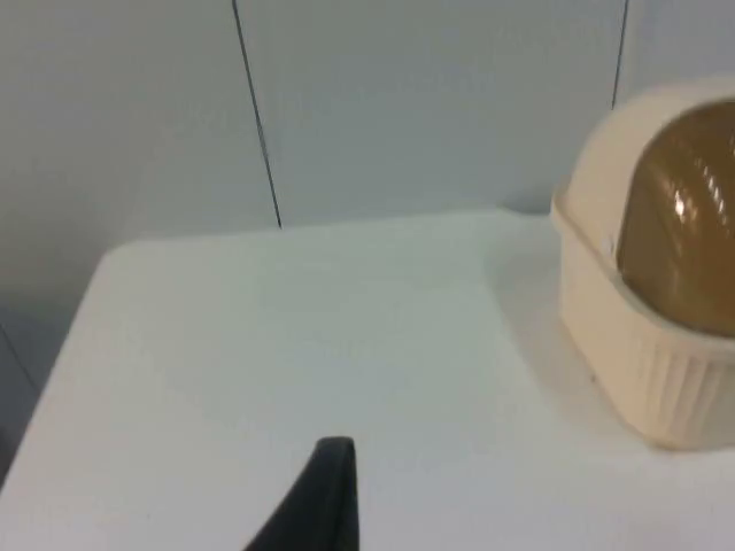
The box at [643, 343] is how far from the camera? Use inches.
Depth: 20.3 inches.

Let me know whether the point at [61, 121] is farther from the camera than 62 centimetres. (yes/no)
Yes

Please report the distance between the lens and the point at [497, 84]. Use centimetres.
Its depth is about 78.3 centimetres.

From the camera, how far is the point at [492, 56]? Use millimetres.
762 millimetres, roughly.

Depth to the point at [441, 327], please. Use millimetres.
Approximately 705 millimetres.

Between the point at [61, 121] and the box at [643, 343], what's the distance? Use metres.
I get 0.639 metres.

